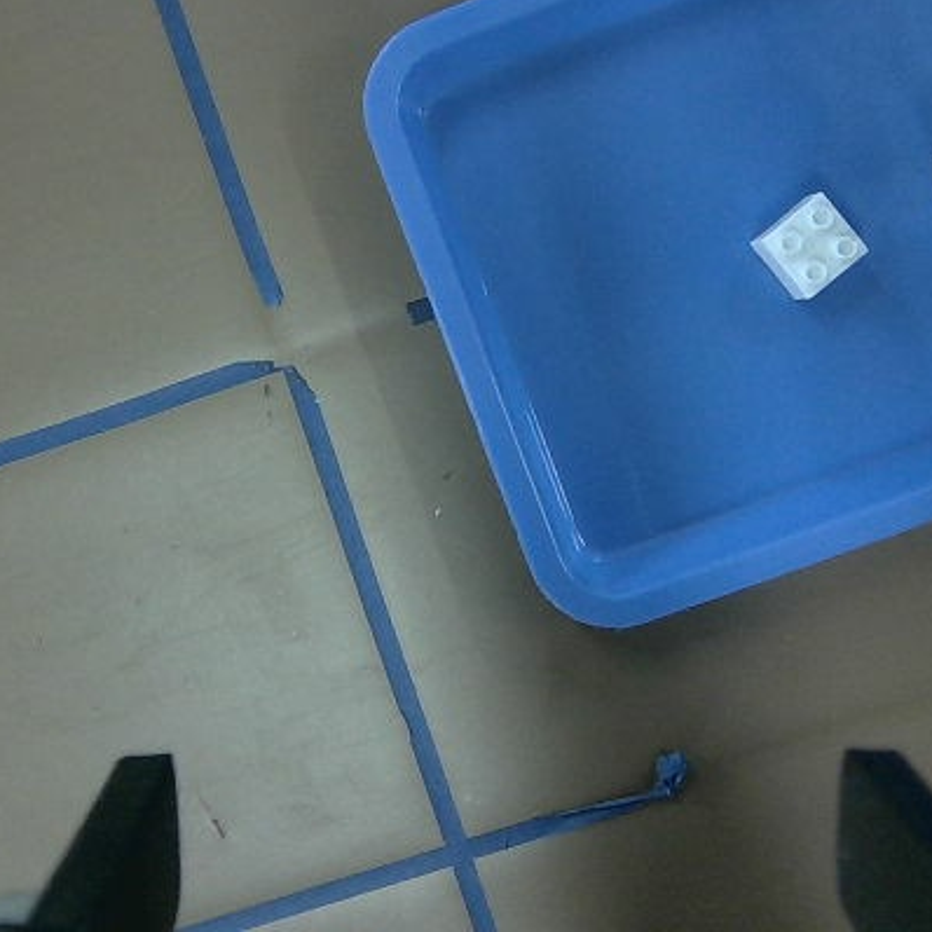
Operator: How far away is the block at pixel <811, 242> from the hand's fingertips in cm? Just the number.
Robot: 34.5
